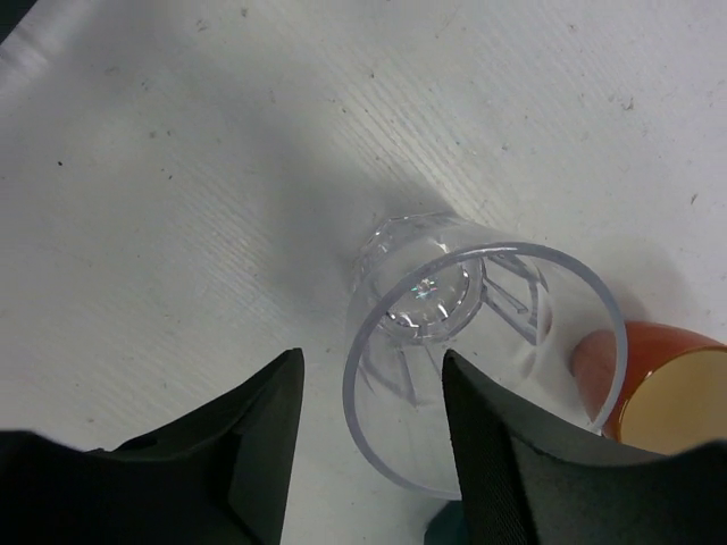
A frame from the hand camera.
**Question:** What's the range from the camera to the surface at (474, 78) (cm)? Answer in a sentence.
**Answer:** The surface at (474, 78) sits 17.6 cm from the camera.

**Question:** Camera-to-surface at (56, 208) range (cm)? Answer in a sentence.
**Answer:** Looking through the camera, the surface at (56, 208) is about 17.3 cm away.

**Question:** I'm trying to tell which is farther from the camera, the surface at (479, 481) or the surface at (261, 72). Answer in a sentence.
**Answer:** From the camera's viewpoint, the farther of the surface at (479, 481) and the surface at (261, 72) is the surface at (261, 72).

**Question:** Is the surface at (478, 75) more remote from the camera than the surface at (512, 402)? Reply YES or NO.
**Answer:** YES.

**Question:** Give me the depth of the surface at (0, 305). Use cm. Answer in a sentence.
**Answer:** The z-distance from the camera to the surface at (0, 305) is 18.4 cm.

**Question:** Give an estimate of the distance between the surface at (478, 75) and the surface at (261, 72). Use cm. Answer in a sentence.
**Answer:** The real-world distance between the surface at (478, 75) and the surface at (261, 72) is approximately 8.4 cm.

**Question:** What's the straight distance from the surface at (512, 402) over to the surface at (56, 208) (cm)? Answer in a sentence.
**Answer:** The 3D distance between the surface at (512, 402) and the surface at (56, 208) comes to 18.2 cm.

